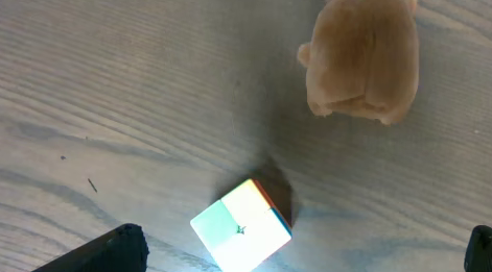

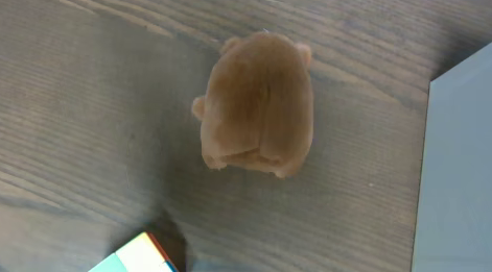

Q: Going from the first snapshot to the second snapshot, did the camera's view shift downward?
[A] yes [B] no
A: [B] no
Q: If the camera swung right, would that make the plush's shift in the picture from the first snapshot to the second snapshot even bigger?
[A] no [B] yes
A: [B] yes
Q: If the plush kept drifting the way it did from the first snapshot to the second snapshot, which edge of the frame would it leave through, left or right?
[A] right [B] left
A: [B] left
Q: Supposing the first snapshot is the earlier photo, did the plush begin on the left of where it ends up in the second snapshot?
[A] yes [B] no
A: [B] no
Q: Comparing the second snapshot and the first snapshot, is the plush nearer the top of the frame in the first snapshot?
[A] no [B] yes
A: [B] yes
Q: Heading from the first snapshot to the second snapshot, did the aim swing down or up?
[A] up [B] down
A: [A] up
